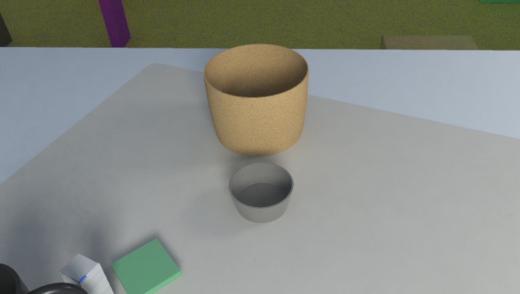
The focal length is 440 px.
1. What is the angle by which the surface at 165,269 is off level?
0 degrees
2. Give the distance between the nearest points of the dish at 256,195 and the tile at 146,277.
84 millimetres
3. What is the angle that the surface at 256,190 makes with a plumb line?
90 degrees
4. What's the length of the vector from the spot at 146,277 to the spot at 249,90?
304 millimetres
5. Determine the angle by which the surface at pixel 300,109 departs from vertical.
3 degrees
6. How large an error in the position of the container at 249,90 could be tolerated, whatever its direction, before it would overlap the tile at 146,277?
153 millimetres
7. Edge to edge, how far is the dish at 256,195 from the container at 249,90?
39 millimetres
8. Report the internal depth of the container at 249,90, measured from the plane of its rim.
84 millimetres
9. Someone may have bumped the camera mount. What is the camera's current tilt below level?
40 degrees
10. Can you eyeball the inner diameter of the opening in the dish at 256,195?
66 millimetres
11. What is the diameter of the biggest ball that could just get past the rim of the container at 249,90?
125 millimetres
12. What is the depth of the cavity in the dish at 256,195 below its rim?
26 millimetres
